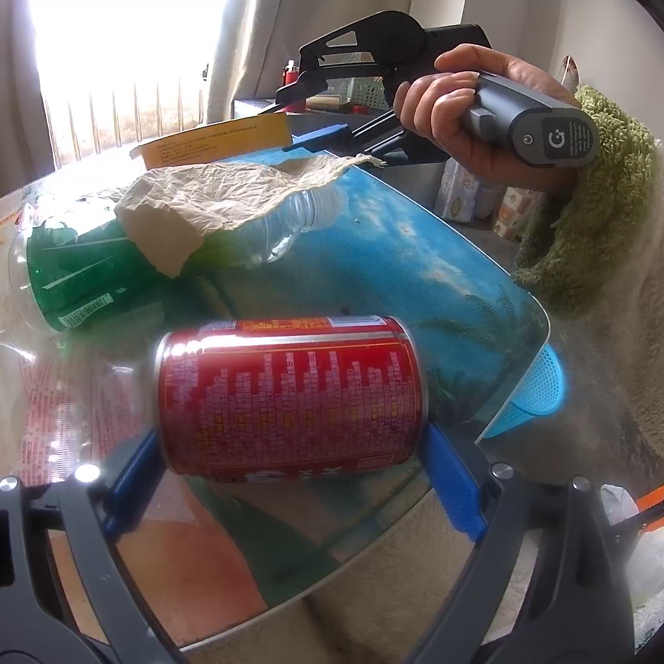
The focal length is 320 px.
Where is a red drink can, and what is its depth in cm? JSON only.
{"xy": [287, 397], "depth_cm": 9.4}
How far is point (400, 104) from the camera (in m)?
0.138
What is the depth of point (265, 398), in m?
0.093
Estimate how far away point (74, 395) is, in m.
0.142
